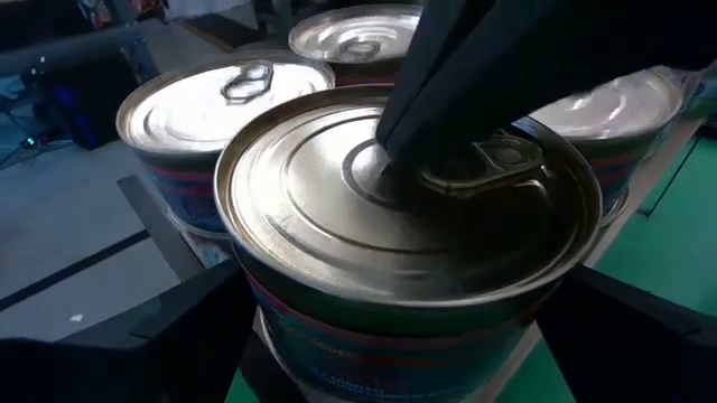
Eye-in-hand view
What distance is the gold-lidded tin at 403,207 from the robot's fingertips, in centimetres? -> 3.2
